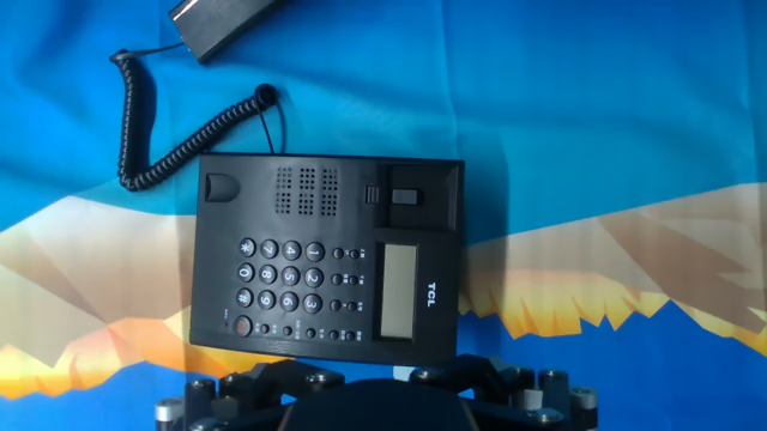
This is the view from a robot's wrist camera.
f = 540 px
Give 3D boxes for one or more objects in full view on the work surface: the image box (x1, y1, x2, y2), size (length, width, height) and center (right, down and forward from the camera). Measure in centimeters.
- black desk telephone: [191, 153, 464, 365]; [19.1, 14.3, 4.8]; [-4.4, 2.9, 39.7] cm

